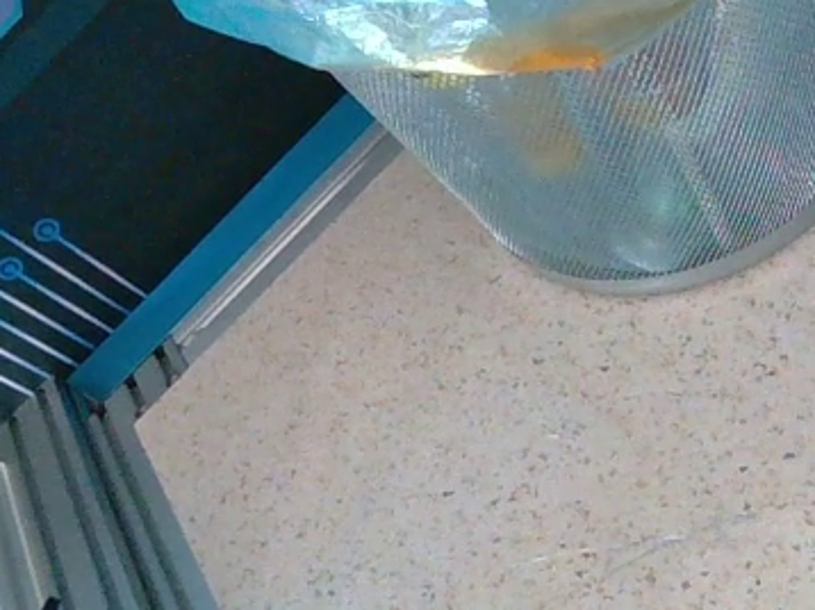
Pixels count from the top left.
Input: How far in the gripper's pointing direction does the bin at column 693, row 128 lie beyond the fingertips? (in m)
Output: Estimated 0.252m.
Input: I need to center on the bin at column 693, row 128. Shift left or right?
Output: Right.
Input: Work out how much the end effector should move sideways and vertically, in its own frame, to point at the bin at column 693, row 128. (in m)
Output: It's 0.117m right and 0.043m down in the gripper's frame.
